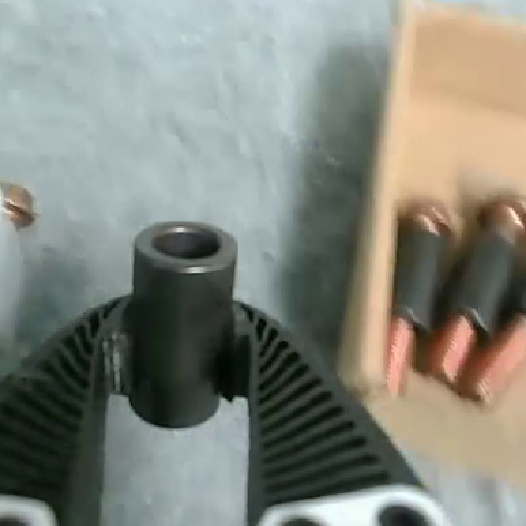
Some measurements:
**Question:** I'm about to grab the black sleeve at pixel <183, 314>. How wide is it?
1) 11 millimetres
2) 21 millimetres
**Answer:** 2

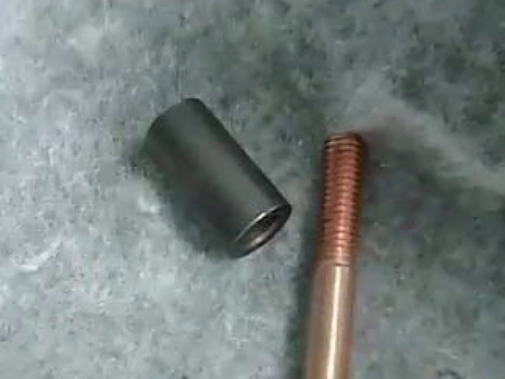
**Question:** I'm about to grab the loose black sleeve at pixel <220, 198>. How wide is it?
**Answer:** 17 millimetres.

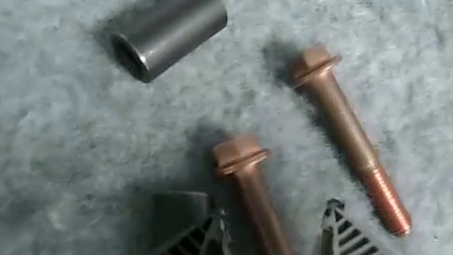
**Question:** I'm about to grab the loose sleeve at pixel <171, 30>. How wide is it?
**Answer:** 19 millimetres.

